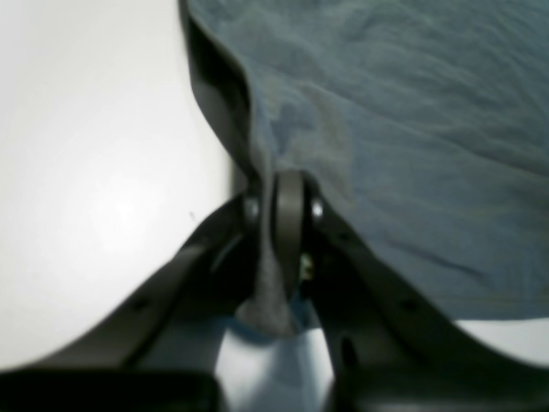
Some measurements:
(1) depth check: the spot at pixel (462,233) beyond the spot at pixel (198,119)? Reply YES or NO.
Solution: YES.
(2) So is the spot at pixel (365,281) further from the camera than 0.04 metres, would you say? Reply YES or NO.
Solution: YES.
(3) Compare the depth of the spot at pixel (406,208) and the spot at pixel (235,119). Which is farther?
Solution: The more distant is the spot at pixel (406,208).
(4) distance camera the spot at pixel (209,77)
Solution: It's roughly 0.142 metres from the lens.
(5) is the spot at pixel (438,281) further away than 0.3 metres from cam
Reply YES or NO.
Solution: NO.
